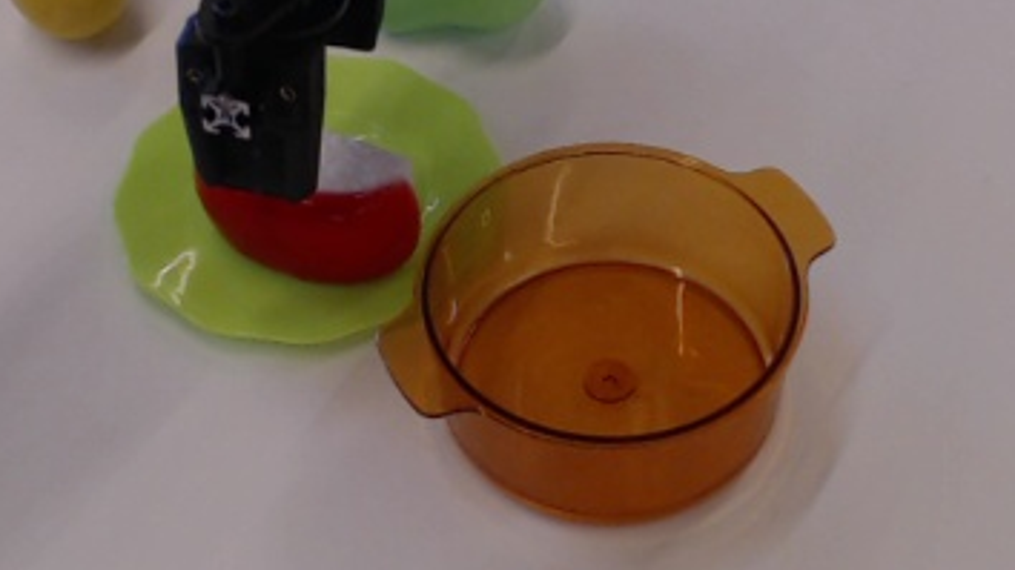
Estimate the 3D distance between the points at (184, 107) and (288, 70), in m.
0.03
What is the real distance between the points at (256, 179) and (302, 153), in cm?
2.3
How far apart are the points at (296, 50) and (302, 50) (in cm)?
0.1
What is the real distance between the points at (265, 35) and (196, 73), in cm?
1.8
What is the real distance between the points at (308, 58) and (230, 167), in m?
0.04
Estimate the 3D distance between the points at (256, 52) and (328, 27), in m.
0.09
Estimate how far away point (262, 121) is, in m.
0.37
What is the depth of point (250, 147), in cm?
38.9
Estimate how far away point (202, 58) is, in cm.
36.2
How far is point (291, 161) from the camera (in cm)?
38.0
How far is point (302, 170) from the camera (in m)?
0.38
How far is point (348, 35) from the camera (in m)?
0.44
